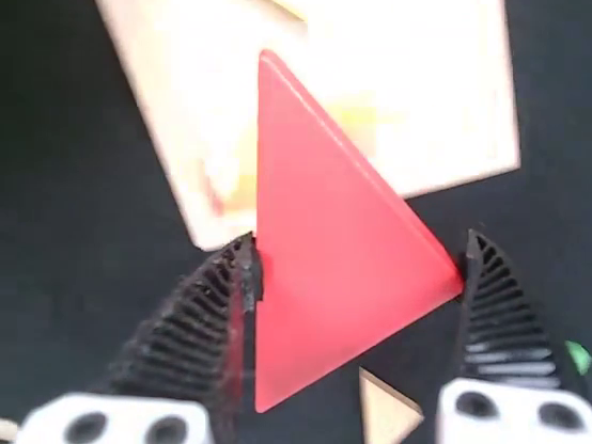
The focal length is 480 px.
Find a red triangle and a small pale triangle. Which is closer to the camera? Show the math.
Red triangle: pixel (331, 246), depth ≈ 12.5 cm
Small pale triangle: pixel (385, 418), depth ≈ 21.4 cm
Comparison: 12.5 < 21.4
Answer: red triangle
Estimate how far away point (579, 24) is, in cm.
17.3
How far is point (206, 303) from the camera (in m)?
0.10
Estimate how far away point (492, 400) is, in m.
0.07
